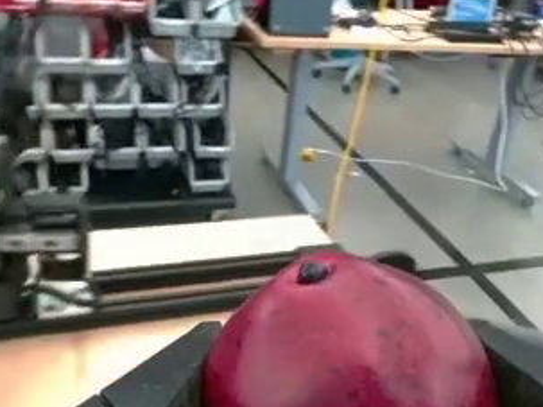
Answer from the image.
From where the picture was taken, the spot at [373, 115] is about 12 feet away.
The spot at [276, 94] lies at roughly 13 feet from the camera.
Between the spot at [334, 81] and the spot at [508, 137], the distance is 5 feet.
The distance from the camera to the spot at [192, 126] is 7 feet.
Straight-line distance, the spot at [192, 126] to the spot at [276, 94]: 6 feet.
